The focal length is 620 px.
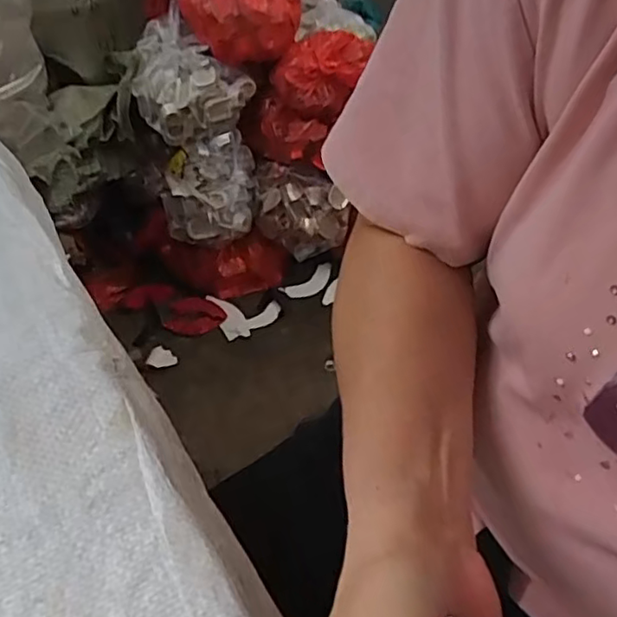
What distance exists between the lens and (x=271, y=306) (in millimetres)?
1261

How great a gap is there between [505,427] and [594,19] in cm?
18.0

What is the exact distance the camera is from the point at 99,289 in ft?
4.01

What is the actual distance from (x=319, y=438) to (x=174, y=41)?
90.9cm

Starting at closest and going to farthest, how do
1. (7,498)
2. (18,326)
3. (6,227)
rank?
(7,498), (18,326), (6,227)

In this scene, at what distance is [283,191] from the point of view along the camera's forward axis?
120.1cm

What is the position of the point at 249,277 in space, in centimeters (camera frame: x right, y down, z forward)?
(-12.0, -6.4, 126.1)

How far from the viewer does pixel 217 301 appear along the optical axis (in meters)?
1.25

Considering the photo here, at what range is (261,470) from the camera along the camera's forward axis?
49.0cm

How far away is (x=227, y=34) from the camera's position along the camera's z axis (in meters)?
1.09

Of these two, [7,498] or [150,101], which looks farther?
[150,101]

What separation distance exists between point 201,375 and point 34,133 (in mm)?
500

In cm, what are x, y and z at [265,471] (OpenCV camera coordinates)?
(-3.4, 12.8, 49.2)

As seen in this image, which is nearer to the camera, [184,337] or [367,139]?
[367,139]

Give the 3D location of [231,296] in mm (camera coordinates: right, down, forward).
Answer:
(-156, -25, 1257)

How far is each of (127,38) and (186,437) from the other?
33.27 inches

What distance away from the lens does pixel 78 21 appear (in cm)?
116.5

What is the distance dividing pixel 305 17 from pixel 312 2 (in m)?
0.07

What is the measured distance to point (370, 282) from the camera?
0.30 m

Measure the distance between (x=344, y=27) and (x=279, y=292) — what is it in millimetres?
563

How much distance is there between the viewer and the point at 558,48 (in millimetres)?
207

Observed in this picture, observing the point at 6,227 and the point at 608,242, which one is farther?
the point at 6,227

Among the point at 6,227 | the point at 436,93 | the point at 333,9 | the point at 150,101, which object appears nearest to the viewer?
the point at 436,93
